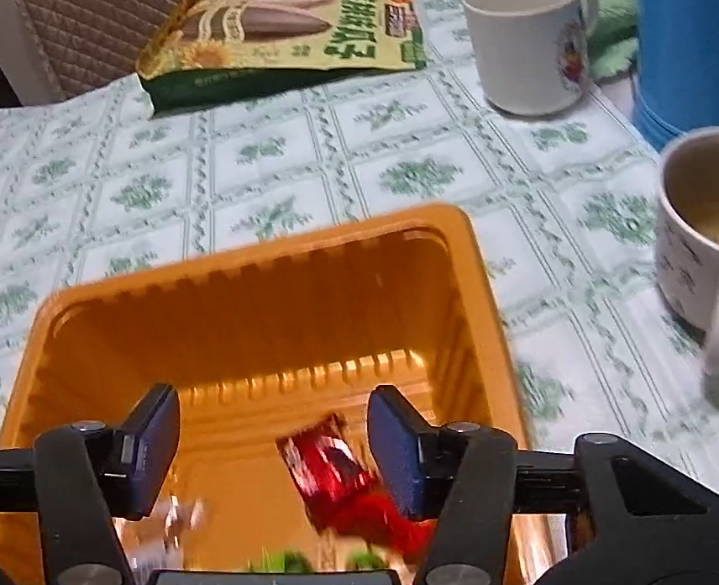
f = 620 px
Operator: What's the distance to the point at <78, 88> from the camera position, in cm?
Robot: 115.1 centimeters
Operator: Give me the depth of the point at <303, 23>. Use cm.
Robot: 52.9 centimeters
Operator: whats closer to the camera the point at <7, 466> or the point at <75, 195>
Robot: the point at <7, 466>
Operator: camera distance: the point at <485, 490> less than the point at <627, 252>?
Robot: yes
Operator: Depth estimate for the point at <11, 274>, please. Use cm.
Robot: 42.8 centimeters
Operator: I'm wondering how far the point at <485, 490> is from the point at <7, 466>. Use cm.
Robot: 6.8 centimeters
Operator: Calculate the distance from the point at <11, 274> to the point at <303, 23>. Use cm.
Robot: 33.4 centimeters
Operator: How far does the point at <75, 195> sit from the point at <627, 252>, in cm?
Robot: 41.9 centimeters
